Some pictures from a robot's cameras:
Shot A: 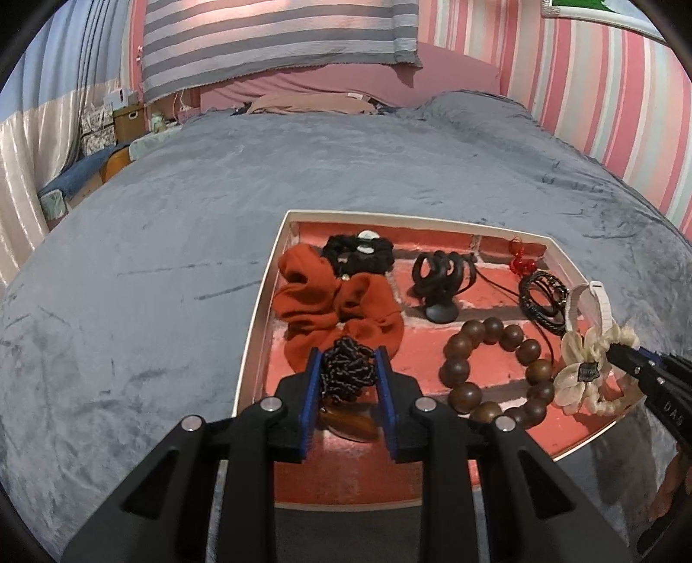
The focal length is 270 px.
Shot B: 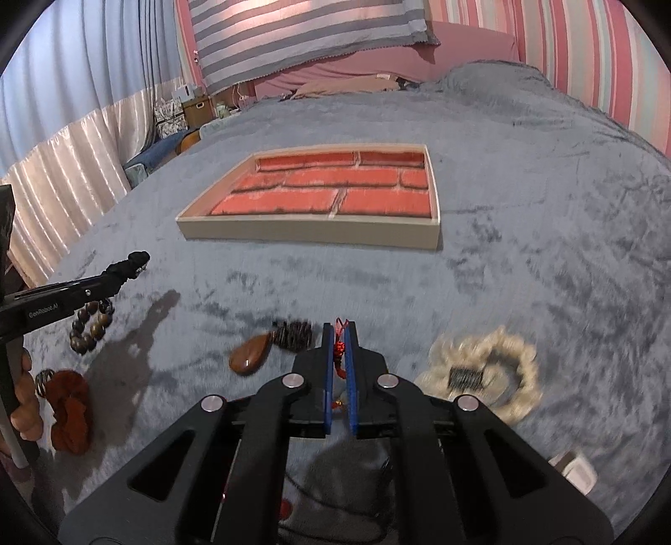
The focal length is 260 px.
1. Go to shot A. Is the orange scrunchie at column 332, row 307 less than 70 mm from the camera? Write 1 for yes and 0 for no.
0
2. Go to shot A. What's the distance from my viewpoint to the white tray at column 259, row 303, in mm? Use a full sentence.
The depth of the white tray at column 259, row 303 is 159 mm.
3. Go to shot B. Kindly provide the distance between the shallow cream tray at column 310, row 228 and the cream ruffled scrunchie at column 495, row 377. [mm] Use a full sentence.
Going straight from the shallow cream tray at column 310, row 228 to the cream ruffled scrunchie at column 495, row 377 covers 211 mm.
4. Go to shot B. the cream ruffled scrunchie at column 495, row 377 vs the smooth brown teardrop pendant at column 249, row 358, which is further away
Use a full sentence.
Measured from the camera, the farther of the cream ruffled scrunchie at column 495, row 377 and the smooth brown teardrop pendant at column 249, row 358 is the smooth brown teardrop pendant.
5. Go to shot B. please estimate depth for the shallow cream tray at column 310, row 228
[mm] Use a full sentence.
The camera sees the shallow cream tray at column 310, row 228 at a depth of 259 mm.
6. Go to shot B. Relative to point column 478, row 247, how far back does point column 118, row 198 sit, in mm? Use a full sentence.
Depth-wise, point column 118, row 198 exceeds point column 478, row 247 by 962 mm.
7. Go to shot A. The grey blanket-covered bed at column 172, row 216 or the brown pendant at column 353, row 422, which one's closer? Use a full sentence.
The nearer to the camera, of the brown pendant at column 353, row 422 and the grey blanket-covered bed at column 172, row 216, is the brown pendant.
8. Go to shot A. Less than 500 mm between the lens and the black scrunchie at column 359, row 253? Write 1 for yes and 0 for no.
1
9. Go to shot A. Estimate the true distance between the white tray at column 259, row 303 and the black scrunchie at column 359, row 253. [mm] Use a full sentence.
The vector from the white tray at column 259, row 303 to the black scrunchie at column 359, row 253 has a length of 109 mm.
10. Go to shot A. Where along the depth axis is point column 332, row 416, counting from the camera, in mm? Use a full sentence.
In camera coordinates, point column 332, row 416 has a depth of 133 mm.
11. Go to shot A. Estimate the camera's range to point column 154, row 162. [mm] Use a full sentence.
The range from the camera to point column 154, row 162 is 507 mm.
